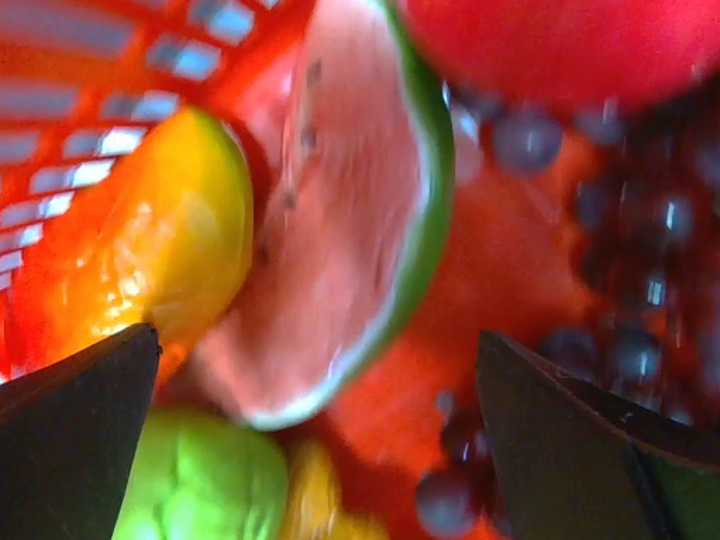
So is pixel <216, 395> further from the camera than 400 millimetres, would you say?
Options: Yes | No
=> No
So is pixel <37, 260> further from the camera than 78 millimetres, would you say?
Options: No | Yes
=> Yes
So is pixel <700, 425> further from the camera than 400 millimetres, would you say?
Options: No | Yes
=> No
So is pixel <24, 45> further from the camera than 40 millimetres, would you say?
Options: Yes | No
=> Yes
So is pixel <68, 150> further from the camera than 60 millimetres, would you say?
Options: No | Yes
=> Yes
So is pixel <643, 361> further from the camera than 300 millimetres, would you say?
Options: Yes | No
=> No
